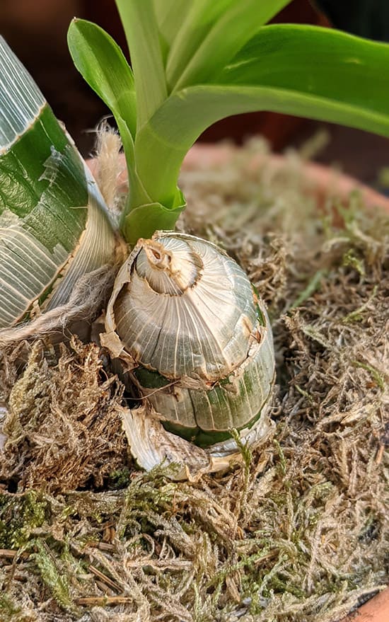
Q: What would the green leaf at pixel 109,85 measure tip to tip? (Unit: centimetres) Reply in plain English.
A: Lengthwise, the green leaf at pixel 109,85 comes in at around 3.7 centimeters.
